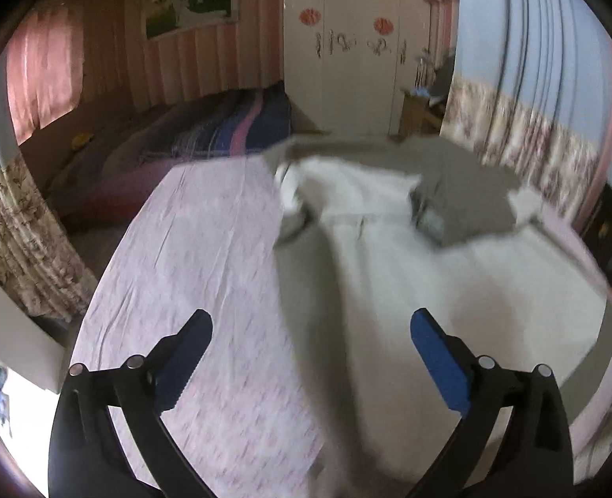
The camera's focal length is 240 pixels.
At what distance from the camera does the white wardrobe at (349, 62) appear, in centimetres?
around 192.1cm
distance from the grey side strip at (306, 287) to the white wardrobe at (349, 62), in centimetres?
around 258.4cm
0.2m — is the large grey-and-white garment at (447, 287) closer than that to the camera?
nope
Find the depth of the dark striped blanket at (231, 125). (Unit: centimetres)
around 132.1cm
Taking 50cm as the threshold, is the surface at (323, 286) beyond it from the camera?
nope
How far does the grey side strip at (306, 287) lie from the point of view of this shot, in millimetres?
around 270mm
